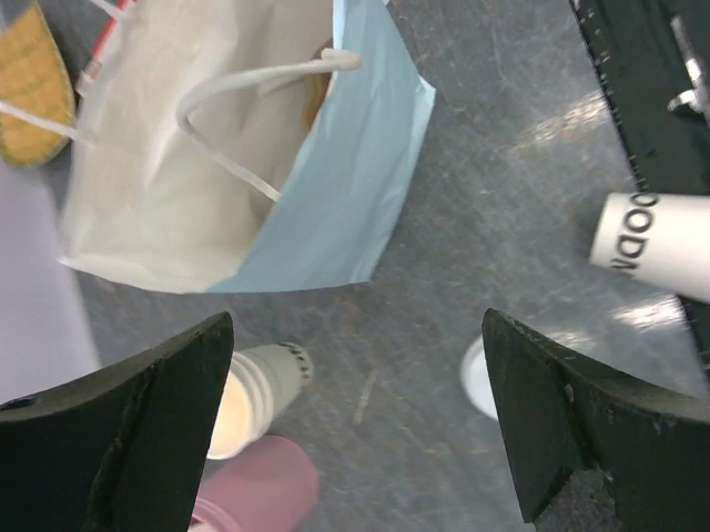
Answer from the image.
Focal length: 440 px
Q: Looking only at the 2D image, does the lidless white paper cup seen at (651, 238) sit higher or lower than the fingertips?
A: higher
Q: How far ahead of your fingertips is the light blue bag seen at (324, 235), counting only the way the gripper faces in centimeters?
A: 11.4
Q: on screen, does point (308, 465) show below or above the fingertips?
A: below
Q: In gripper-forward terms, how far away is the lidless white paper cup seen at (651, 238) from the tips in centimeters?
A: 13.7
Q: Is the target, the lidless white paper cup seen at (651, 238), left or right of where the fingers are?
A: right
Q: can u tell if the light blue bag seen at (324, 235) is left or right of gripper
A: left
